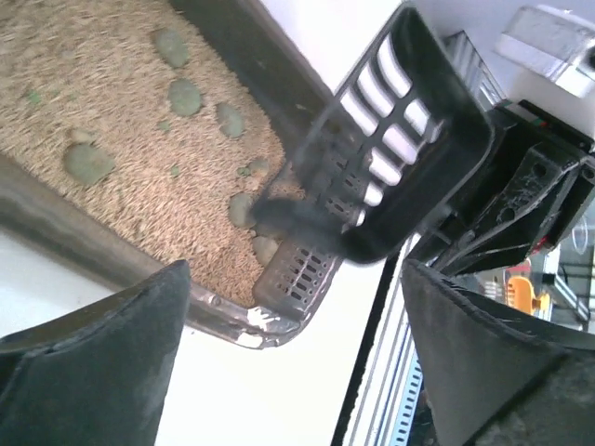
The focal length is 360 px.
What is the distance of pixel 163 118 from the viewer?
0.310m

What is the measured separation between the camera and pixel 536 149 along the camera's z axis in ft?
0.651

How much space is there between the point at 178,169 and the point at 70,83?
0.331 ft

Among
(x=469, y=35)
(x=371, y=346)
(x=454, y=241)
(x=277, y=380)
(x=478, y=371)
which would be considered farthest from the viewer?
(x=469, y=35)

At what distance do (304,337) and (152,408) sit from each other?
12.77 inches

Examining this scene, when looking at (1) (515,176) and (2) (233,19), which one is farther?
(2) (233,19)

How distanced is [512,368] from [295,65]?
1.132 feet

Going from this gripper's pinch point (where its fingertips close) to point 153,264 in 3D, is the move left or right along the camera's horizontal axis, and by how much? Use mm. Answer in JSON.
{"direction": "left", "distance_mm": 96}

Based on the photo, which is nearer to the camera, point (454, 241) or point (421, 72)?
point (421, 72)

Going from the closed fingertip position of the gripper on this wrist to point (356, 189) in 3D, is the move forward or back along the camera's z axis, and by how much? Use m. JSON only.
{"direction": "forward", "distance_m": 0.046}

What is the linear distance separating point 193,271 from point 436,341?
10.03 inches

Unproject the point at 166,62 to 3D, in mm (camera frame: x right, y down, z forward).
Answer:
(-117, -142, 316)

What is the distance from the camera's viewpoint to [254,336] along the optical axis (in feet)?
0.973

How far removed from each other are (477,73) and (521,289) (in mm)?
428

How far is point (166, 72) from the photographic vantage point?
31.5 centimetres

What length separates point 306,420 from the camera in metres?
0.418

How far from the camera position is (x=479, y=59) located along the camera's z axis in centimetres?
70.5

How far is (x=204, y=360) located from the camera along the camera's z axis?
0.349 meters

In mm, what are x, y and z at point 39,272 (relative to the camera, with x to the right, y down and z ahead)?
(-200, 38, 275)

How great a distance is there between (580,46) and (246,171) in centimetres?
27.4

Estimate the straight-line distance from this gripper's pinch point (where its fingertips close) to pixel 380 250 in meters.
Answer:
0.078

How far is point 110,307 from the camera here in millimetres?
95

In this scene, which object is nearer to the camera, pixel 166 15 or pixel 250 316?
pixel 250 316

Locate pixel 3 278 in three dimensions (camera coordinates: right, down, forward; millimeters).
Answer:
(-217, 40, 261)

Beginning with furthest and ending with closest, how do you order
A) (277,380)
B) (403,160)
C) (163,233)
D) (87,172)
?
(277,380) > (163,233) > (87,172) > (403,160)

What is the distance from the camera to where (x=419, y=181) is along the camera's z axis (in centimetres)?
20.5

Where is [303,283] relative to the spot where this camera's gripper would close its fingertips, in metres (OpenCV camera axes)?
(0.005, 0.037, 0.188)
